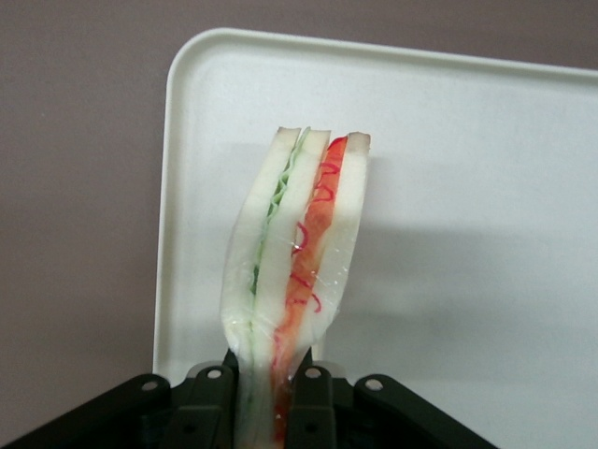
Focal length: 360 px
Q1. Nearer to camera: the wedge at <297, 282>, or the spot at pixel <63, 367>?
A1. That's the wedge at <297, 282>.

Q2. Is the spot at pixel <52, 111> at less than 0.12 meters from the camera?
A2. no

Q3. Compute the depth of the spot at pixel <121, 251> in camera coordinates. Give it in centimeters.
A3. Depth: 23.5 centimeters.

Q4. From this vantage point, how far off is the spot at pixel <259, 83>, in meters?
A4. The spot at pixel <259, 83> sits about 0.213 meters away.

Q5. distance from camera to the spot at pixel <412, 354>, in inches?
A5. The camera is 9.4 inches from the spot at pixel <412, 354>.

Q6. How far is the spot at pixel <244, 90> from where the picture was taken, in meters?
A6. I'd estimate 0.214 meters.

